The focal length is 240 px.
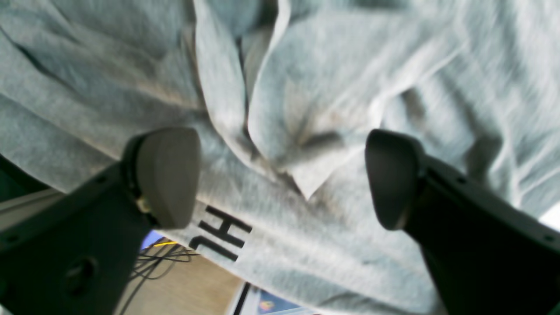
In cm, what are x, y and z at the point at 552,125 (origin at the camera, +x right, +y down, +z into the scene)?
(15.5, -1.8, 13.3)

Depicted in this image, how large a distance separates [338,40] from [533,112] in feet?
0.38

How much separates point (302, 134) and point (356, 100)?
0.114ft

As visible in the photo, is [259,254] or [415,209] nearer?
[415,209]

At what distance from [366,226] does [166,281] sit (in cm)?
112.3

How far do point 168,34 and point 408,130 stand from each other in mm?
158

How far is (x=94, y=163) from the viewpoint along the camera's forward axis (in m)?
0.17

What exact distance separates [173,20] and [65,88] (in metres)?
0.09

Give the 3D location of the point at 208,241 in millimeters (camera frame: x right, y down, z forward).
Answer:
(-49, 57, 163)

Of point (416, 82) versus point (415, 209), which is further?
point (416, 82)

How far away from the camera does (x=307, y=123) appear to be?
0.452 ft

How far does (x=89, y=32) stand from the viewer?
0.516 ft

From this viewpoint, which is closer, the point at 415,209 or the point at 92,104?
the point at 415,209

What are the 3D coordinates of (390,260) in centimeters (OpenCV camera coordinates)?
(7.0, 6.5, 15.2)

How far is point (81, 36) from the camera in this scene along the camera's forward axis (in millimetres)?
159

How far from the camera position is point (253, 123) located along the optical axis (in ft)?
0.45

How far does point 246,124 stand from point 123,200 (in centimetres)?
8.3

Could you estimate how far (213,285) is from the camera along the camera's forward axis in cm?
98.2

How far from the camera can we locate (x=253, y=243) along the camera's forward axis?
16.1cm

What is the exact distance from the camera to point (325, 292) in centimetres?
15.9

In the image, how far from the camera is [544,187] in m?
0.14
